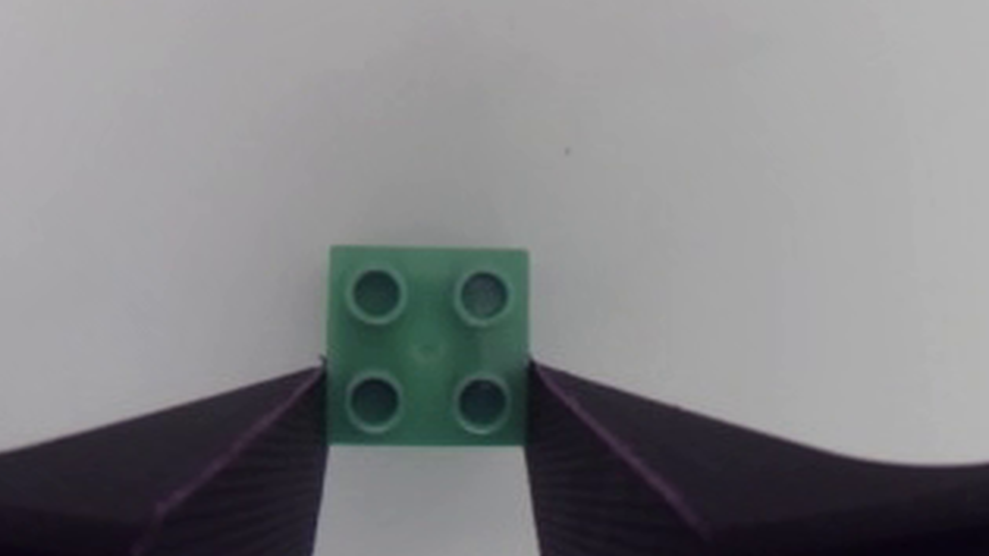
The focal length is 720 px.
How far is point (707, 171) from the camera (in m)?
0.14
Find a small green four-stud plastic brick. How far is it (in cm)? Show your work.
Pixel: (425, 309)
Edges: (328, 345), (529, 345)
Size in pixels = 529 - 328 = 201 px
Actual size ≈ 3.0 cm
Distance from the camera = focal length × actual size / size in pixels = 720 × 3.0 / 201 = 10.7 cm
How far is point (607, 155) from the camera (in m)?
0.14
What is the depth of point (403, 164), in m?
0.13
